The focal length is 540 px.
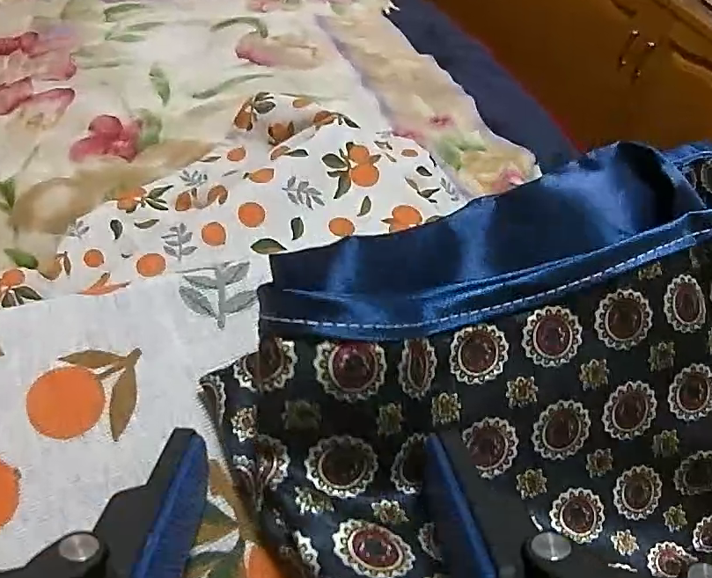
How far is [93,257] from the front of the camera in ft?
1.468

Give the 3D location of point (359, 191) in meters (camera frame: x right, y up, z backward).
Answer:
(0.003, 0.085, -0.468)

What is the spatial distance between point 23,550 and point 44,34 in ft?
3.070

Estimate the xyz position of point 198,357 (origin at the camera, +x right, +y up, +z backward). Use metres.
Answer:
(-0.042, -0.018, -0.141)

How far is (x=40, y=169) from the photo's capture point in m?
0.540

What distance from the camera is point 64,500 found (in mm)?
108

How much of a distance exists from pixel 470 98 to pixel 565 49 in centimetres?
73.4

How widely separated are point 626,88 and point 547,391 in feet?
4.418

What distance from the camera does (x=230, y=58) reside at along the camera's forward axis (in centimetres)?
78.5

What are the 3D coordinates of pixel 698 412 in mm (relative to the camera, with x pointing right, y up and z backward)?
(94, -32, -124)

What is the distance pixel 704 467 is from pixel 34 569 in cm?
15.8

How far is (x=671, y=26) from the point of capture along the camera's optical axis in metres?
1.017

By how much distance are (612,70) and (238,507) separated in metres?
1.435

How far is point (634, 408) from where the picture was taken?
0.424 ft

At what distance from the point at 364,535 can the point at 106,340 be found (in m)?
0.085

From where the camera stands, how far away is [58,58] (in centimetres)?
71.0

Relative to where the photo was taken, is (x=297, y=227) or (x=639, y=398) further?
(x=297, y=227)

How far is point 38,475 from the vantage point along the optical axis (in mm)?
110

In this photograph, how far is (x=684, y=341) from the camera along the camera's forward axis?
125 millimetres

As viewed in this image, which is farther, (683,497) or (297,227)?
(297,227)

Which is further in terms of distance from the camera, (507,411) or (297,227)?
(297,227)

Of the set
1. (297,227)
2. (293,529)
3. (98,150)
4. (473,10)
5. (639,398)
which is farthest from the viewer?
(473,10)

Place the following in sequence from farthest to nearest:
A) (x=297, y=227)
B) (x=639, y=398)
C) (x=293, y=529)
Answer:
(x=297, y=227) → (x=639, y=398) → (x=293, y=529)
